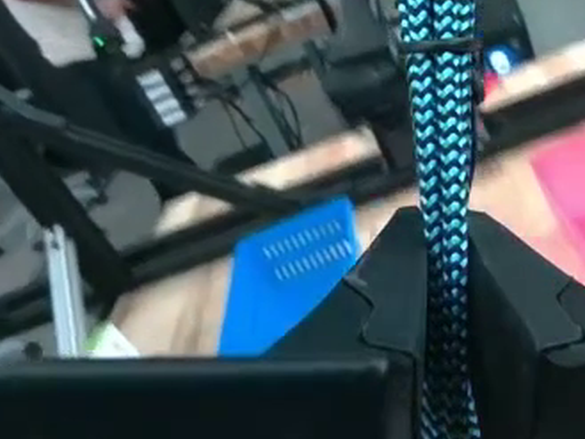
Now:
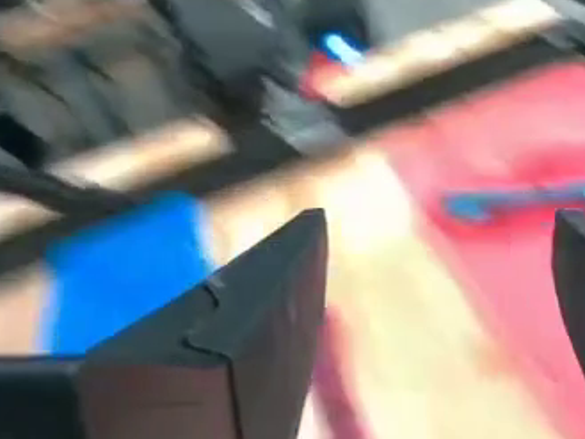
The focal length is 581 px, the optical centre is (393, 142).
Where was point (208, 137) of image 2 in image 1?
[367, 149]
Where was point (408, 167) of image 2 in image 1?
[557, 177]
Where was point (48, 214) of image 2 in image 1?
[236, 214]
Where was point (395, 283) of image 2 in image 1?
hidden
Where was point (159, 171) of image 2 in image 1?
[325, 179]
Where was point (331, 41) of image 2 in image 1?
[493, 54]
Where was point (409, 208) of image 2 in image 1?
[560, 217]
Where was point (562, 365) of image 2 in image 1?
out of view
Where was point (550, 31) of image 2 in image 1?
out of view
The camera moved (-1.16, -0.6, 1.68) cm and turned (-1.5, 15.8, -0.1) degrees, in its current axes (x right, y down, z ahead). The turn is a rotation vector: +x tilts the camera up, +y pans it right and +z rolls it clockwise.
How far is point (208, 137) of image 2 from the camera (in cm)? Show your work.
Same point in image 1: (367, 149)
Lens distortion: small
With the camera's turn undone = (367, 149) rotated by (1.5, -15.8, 0.1) degrees = (200, 133)
Shift in x = 200 - 208 = -8 px, too small to triangulate
Estimated depth ≈ 67.8 cm
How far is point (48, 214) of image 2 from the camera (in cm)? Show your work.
Same point in image 1: (236, 214)
Lens distortion: small
With the camera's turn undone = (236, 214) rotated by (1.5, -15.8, 0.1) degrees = (46, 206)
Shift in y = 206 - 214 = -8 px, too small to triangulate
Estimated depth ≈ 59.9 cm
